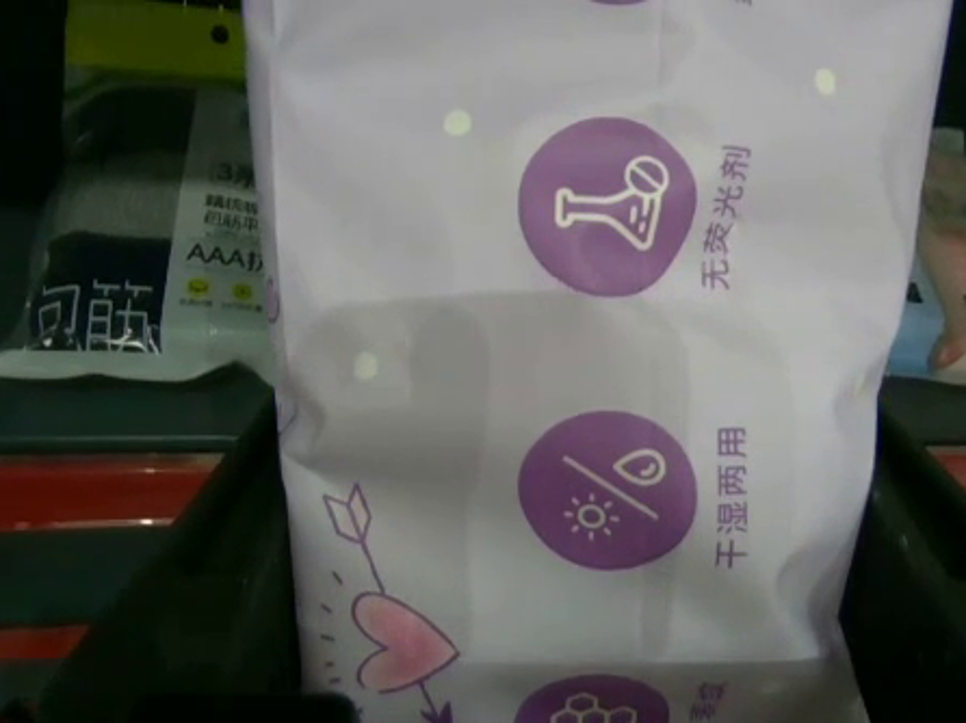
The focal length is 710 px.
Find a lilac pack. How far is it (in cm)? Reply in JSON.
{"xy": [588, 185], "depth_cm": 7.9}
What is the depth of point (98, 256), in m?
0.315
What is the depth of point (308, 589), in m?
0.089
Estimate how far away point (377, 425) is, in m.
0.084
